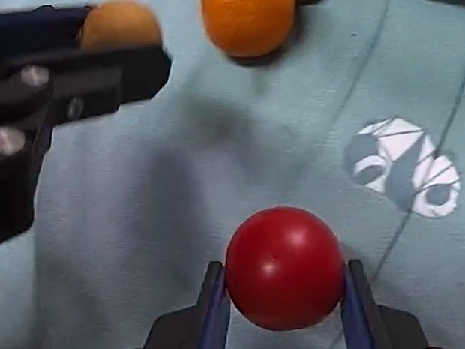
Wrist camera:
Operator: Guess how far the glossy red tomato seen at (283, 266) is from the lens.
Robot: 10.4 cm
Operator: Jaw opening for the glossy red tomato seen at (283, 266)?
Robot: 2.9 cm
